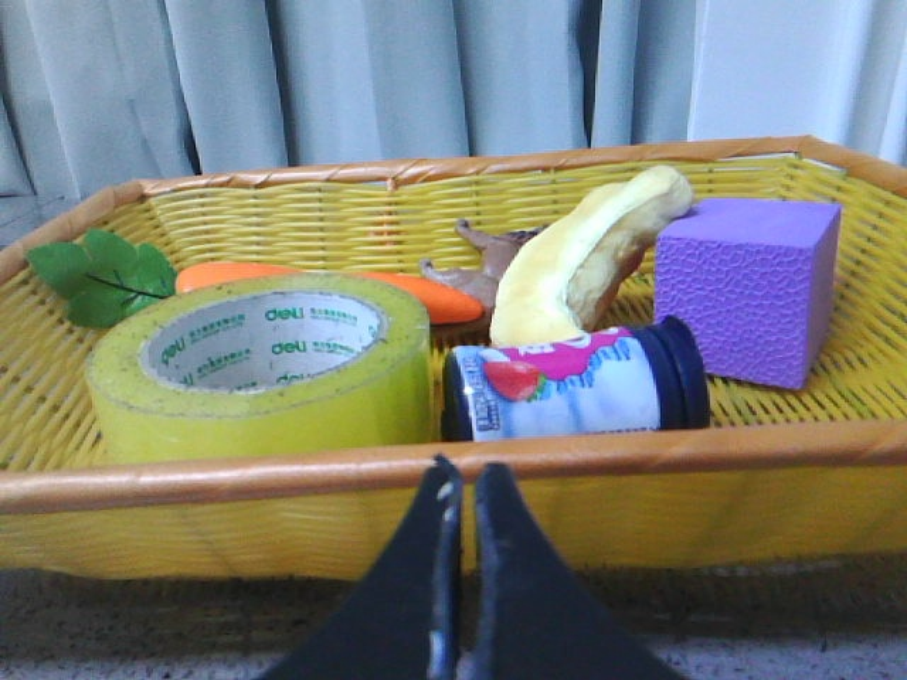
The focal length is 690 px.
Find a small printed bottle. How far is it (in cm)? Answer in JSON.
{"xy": [618, 378], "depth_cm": 21.9}
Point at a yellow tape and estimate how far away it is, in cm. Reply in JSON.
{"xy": [306, 361], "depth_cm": 28.6}
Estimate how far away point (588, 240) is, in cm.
30.7
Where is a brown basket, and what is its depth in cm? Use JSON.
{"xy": [791, 475], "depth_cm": 15.3}
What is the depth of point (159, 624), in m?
0.202
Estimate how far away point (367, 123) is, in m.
0.599
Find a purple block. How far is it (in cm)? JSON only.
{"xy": [744, 265], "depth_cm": 27.0}
